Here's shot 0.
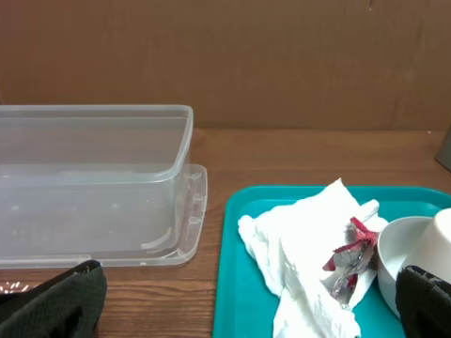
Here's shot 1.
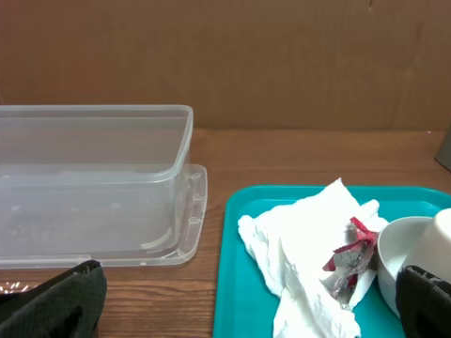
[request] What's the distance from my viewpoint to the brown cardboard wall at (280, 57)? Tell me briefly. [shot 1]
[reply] It's about 54 cm away.
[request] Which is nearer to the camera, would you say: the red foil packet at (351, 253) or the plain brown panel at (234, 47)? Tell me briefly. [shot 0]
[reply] The red foil packet, I think.
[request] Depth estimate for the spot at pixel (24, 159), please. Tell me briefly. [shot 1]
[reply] 45 cm from the camera.
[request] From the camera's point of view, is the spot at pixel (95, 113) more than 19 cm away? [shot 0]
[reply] yep
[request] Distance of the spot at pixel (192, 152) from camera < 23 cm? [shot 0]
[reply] nope
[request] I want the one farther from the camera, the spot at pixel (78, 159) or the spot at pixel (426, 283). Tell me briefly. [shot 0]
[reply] I'd go with the spot at pixel (78, 159).
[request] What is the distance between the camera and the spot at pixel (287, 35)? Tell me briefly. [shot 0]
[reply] Roughly 52 cm from the viewpoint.
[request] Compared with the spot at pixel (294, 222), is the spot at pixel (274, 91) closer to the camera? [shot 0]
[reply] nope
